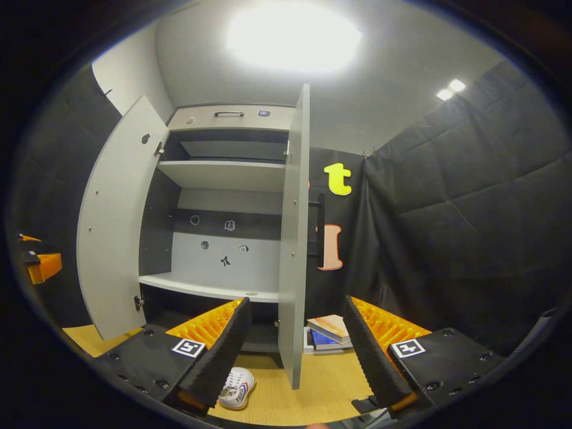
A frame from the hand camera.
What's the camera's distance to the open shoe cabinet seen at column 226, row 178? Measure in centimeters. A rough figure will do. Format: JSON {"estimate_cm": 71}
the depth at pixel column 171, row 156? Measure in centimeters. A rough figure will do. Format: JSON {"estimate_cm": 66}
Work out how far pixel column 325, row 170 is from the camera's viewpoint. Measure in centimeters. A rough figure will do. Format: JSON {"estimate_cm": 128}
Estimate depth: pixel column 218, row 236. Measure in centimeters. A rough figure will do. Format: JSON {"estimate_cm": 78}
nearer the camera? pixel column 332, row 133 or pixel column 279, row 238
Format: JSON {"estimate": "pixel column 279, row 238"}
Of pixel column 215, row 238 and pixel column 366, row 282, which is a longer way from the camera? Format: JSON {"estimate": "pixel column 366, row 282"}
